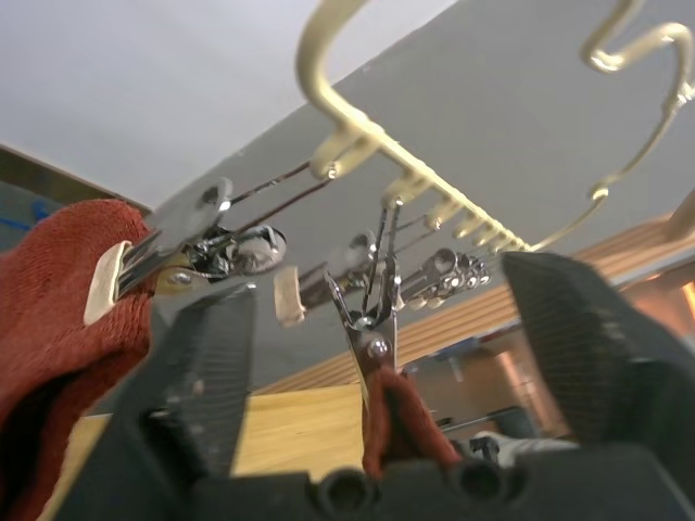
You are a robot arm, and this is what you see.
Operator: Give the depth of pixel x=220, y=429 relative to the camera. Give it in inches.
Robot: about 3.1 in
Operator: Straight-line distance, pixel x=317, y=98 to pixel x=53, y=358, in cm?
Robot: about 11.4 cm
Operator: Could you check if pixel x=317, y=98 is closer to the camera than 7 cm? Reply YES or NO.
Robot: NO
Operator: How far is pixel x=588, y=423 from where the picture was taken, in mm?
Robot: about 75 mm
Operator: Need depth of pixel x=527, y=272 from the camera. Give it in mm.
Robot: about 106 mm
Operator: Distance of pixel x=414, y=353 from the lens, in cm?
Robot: about 53.3 cm
